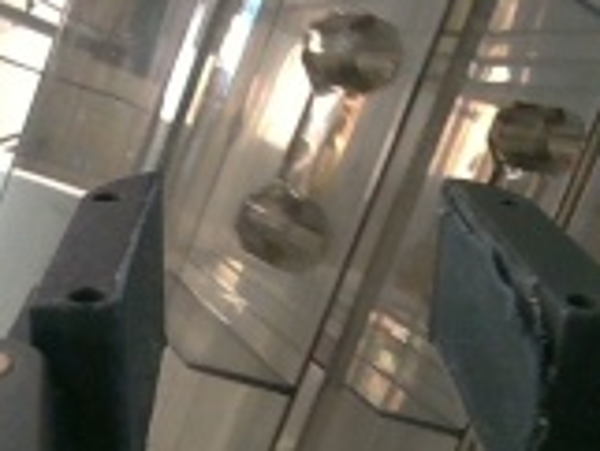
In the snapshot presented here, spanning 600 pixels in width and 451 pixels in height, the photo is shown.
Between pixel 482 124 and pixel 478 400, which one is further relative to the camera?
pixel 482 124

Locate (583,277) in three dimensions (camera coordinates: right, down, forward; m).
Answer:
(0.028, 0.005, 0.083)

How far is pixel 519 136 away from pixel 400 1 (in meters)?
0.025

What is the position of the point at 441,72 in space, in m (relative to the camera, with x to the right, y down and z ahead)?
(0.020, -0.022, 0.120)

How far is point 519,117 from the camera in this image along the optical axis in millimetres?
117

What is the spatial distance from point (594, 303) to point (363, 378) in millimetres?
53

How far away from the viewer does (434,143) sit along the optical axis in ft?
0.384

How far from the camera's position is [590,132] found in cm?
13.4

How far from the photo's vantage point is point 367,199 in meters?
0.116

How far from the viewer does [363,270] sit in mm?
114

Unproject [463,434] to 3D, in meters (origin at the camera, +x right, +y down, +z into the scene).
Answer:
(0.028, 0.036, 0.139)

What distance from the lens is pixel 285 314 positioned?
11.3cm

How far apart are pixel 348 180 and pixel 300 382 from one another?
3.2cm

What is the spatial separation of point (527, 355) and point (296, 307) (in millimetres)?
42

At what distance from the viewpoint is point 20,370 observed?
0.238 ft

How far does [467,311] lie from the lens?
0.099m

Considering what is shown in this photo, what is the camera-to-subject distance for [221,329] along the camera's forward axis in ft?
0.357

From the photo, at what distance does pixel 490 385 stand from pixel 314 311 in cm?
3.4
